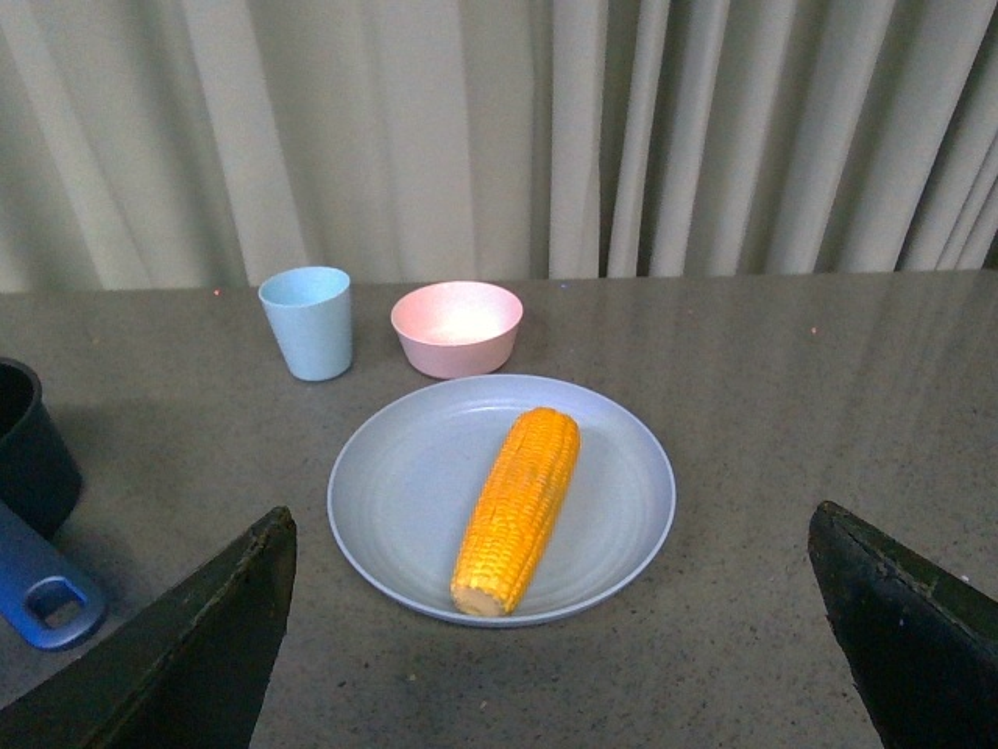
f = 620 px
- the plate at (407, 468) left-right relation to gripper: Left
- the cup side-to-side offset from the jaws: 16.4cm left
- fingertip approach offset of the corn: 19.5cm
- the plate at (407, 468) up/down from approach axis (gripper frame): 20.4cm down
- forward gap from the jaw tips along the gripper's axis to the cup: 38.5cm
